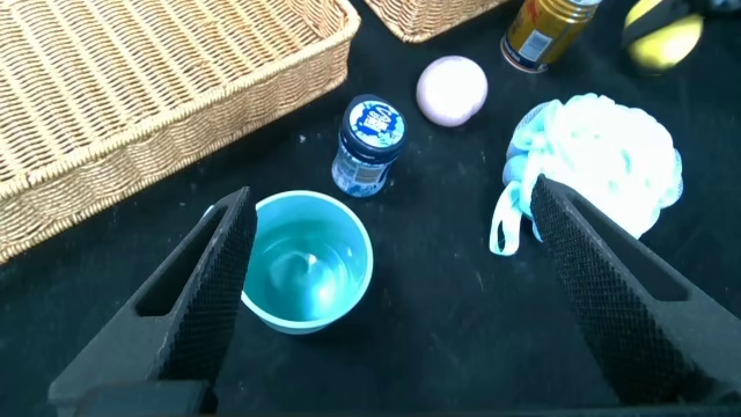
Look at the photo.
What width must the gripper clear to close on the small blue-lidded jar @ 374,125? Answer: That'd be about 1.7 inches.
i need the depth for the small blue-lidded jar @ 374,125 Answer: 10.6 inches from the camera.
